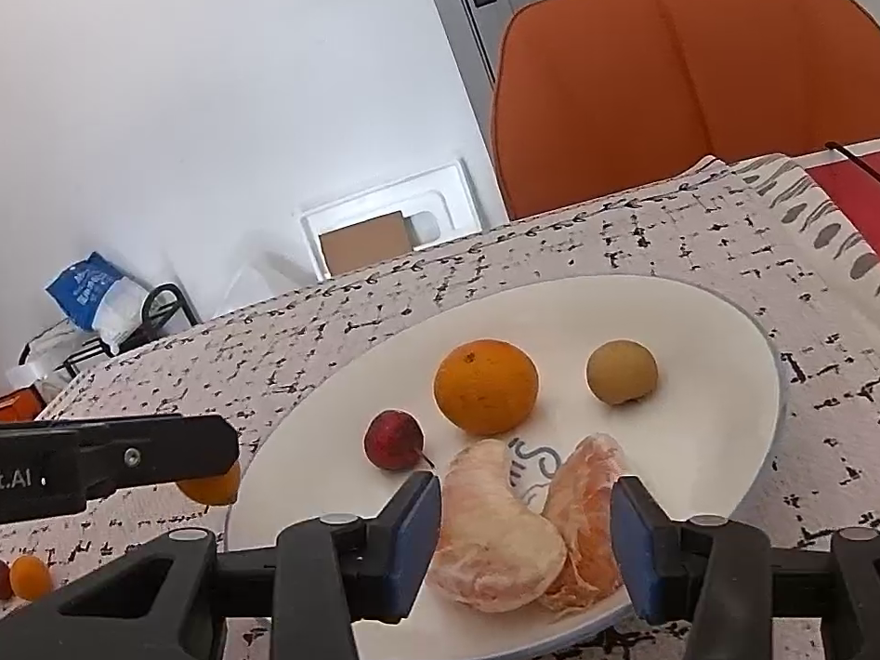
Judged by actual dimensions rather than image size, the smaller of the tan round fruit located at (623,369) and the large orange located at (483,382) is the tan round fruit.
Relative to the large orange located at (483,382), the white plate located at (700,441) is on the right in the image.
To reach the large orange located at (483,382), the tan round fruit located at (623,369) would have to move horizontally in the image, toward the left.
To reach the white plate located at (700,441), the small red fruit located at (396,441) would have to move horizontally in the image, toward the right.
